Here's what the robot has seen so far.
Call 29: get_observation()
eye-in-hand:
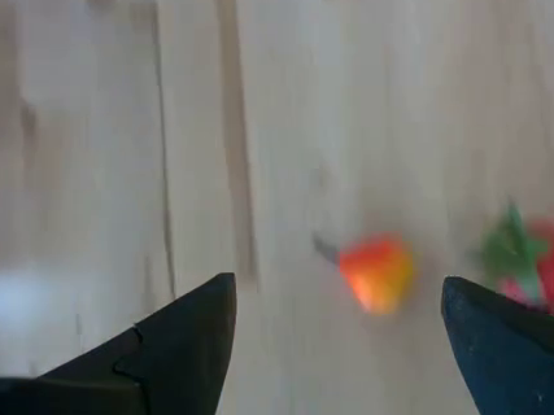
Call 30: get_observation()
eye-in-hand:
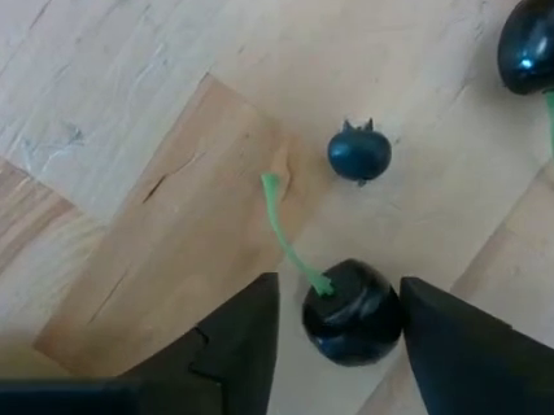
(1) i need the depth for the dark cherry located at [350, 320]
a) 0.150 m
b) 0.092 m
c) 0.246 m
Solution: b)
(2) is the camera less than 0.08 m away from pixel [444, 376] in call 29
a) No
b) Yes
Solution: a)
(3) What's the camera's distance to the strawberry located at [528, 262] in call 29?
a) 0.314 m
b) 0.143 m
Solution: b)
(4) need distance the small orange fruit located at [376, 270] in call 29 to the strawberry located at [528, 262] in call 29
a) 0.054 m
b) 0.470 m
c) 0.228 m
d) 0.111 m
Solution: a)
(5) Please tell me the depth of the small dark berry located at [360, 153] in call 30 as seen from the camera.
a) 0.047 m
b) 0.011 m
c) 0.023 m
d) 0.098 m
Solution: d)
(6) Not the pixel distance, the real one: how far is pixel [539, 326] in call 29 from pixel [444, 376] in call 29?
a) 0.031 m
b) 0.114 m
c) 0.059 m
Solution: b)
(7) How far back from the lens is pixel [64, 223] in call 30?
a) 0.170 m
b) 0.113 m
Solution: b)
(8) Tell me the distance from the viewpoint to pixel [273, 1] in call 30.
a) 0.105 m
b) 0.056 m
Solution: a)
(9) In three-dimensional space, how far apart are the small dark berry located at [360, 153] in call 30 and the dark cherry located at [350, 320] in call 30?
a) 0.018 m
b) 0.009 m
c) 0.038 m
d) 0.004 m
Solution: c)
